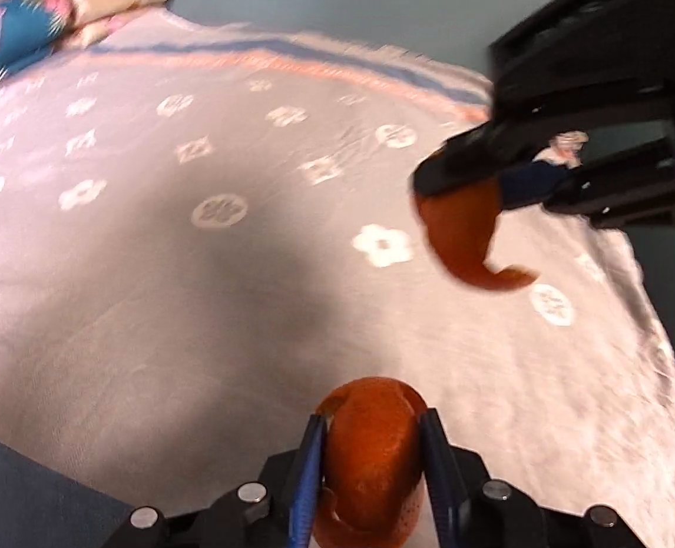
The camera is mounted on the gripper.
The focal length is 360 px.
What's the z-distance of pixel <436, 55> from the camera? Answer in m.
approx. 1.30 meters
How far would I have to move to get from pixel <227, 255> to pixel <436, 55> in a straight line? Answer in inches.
approx. 58 inches
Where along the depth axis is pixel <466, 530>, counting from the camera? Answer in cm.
approx. 6 centimeters
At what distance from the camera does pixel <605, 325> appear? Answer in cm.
approx. 29 centimeters
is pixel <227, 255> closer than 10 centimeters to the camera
no
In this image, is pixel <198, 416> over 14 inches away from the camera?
no
